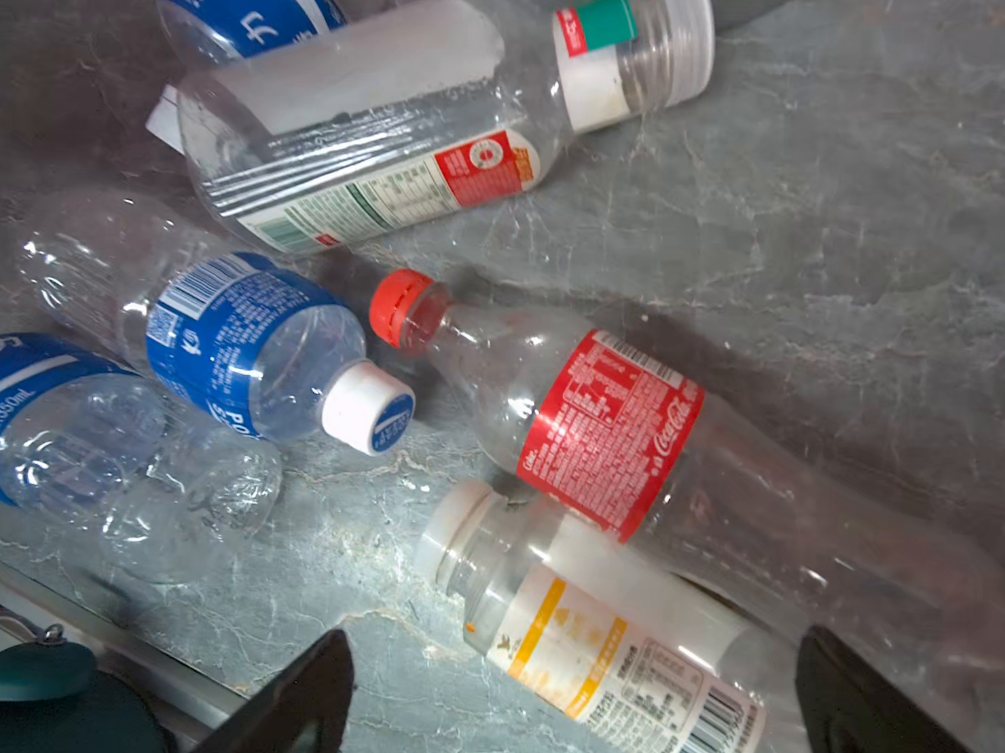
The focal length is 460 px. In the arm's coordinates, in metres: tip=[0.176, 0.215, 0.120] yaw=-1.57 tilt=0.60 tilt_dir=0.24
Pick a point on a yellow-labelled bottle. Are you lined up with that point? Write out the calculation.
Yellow-labelled bottle: pixel (629, 677)
Spot straight below the gripper: (591, 580)
Offset right in the picture ≈ 0.012 m
Offset up in the picture ≈ -0.025 m
Picture right, in the arm's axes = (cos(yaw), sin(yaw)) = (cos(-1.57), sin(-1.57)) = (0.001, -1.000)
Picture up, in the arm's axes = (-sin(yaw), cos(yaw)) = (1.000, 0.001)
Move = offset right · picture right + offset up · picture up = 0.012 · (0.001, -1.000) + (-0.025) · (1.000, 0.001) = (-0.025, -0.012) m
New position = tip + move = (0.176, 0.215) + (-0.025, -0.012) = (0.151, 0.203) m
Distance to move = √((-0.025)² + (-0.012)²) = 0.028 m
Lined up (within 0.02 m)? 0.028 ≥ 0.02, so no
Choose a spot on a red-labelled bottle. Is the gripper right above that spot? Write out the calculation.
Red-labelled bottle: pixel (609, 429)
Spot straight below the gripper: (591, 580)
Offset right in the picture ≈ 0.007 m
Offset up in the picture ≈ 0.046 m
Picture right, in the arm's axes = (cos(yaw), sin(yaw)) = (cos(-1.57), sin(-1.57)) = (0.001, -1.000)
Picture up, in the arm's axes = (-sin(yaw), cos(yaw)) = (1.000, 0.001)
Move = offset right · picture right + offset up · picture up = 0.007 · (0.001, -1.000) + 0.046 · (1.000, 0.001) = (0.046, -0.007) m
New position = tip + move = (0.176, 0.215) + (0.046, -0.007) = (0.222, 0.208) m
Distance to move = √(0.046² + (-0.007)²) = 0.047 m
Lined up (within 0.02 m)? 0.047 ≥ 0.02, so no
